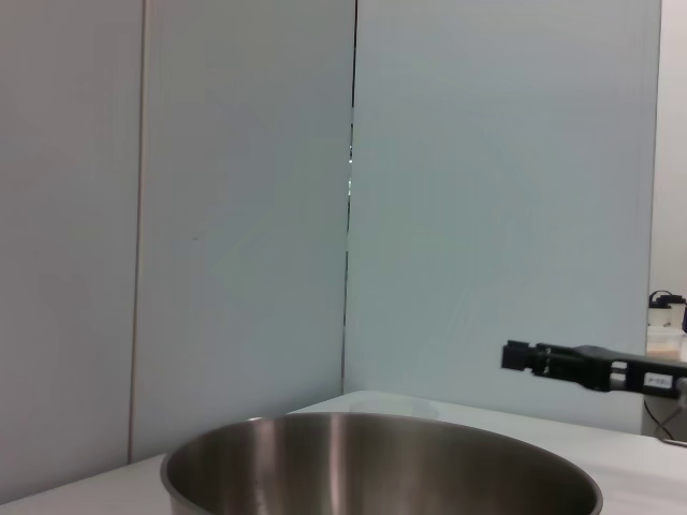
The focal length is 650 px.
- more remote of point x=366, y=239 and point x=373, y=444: point x=366, y=239
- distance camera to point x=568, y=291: 78.8 centimeters
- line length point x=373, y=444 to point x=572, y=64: 55.8 centimeters
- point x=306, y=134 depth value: 82.8 centimeters
